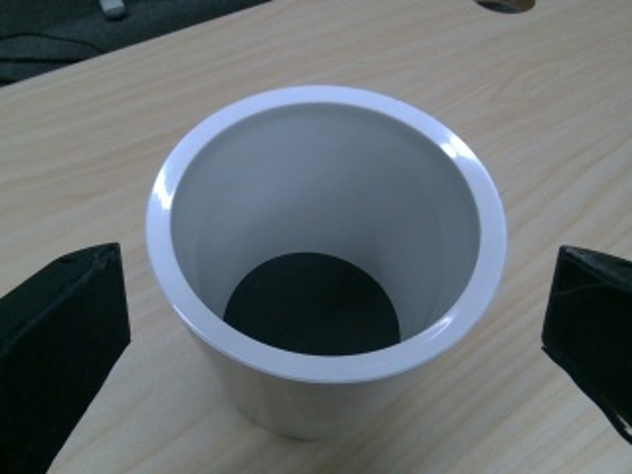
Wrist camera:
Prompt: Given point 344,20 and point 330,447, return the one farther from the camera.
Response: point 344,20

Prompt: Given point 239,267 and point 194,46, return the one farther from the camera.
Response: point 194,46

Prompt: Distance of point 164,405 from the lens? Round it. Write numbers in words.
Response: seven inches

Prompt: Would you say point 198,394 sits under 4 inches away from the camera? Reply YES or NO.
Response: NO

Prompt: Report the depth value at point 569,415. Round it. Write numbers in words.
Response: seven inches

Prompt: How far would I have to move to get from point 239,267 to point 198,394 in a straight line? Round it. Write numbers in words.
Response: two inches

